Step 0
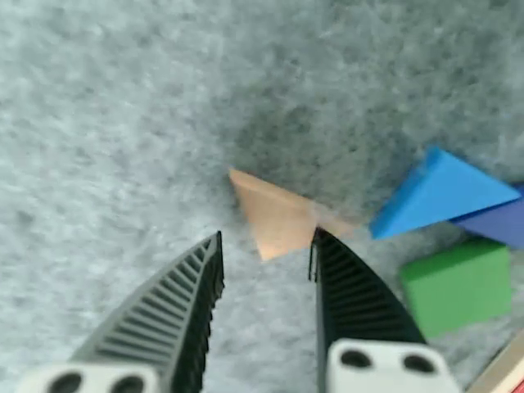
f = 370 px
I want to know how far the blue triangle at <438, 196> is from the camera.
approximately 11.2 cm
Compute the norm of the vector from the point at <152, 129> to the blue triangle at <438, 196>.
approximately 8.7 cm
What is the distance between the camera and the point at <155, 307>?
approximately 9.1 cm
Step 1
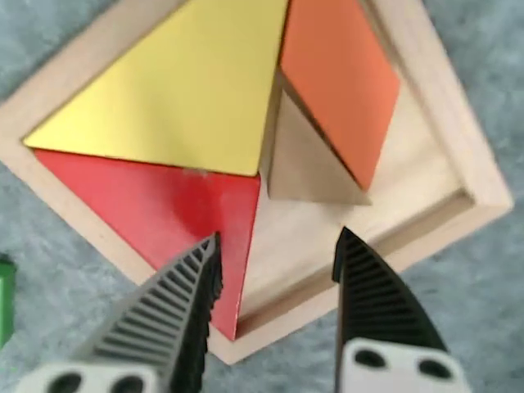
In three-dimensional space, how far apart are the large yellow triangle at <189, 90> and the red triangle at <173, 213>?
approximately 4.0 cm
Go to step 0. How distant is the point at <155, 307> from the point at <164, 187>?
approximately 3.9 cm
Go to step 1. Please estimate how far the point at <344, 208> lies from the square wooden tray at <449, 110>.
approximately 4.1 cm
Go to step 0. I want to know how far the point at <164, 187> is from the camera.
approximately 11.6 cm
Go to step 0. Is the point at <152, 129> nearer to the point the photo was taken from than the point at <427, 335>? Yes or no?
yes
